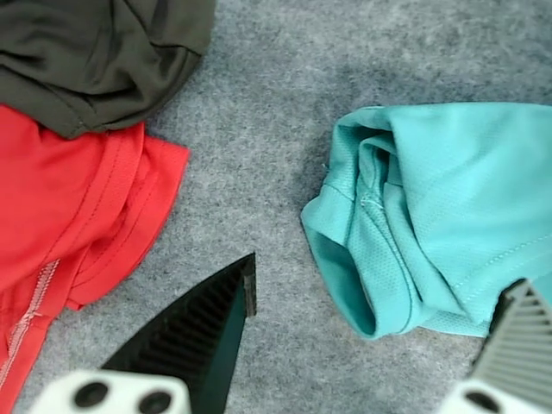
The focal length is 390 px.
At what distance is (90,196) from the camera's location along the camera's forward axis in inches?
6.86

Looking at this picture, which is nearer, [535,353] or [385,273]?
[535,353]

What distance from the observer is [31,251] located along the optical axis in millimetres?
166

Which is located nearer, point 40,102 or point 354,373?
point 40,102

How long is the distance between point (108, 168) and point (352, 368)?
0.521ft

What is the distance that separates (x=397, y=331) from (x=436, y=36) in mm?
123

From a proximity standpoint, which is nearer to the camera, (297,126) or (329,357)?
(297,126)

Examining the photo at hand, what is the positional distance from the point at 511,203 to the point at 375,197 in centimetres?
5.0

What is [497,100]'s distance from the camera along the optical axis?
166 millimetres

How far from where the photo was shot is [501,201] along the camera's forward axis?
0.150 m

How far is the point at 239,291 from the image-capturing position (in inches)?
4.48

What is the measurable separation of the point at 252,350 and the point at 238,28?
0.161 metres

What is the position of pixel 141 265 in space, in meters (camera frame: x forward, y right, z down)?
(0.203, -0.070, 0.030)

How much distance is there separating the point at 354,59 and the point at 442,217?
76mm

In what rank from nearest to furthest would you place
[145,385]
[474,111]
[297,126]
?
[145,385], [474,111], [297,126]

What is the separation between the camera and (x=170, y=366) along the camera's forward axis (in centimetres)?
8.2

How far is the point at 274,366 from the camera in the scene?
0.701 ft

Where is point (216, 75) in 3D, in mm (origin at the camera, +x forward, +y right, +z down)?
(173, -26, -59)

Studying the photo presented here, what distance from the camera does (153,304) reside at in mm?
209

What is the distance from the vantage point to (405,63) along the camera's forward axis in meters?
0.165

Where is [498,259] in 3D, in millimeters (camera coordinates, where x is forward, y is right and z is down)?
(156, 88, 20)

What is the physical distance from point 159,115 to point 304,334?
0.132 metres

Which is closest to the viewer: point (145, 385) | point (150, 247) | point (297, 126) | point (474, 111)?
point (145, 385)
